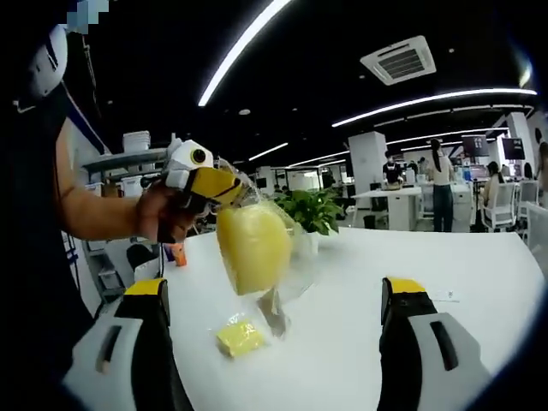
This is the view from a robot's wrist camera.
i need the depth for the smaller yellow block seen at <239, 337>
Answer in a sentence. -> The camera is 11.9 inches from the smaller yellow block seen at <239, 337>.
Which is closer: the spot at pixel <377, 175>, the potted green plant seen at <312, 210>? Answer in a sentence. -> The potted green plant seen at <312, 210> sits closer.
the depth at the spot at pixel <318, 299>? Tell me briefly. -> 18.7 inches, roughly.
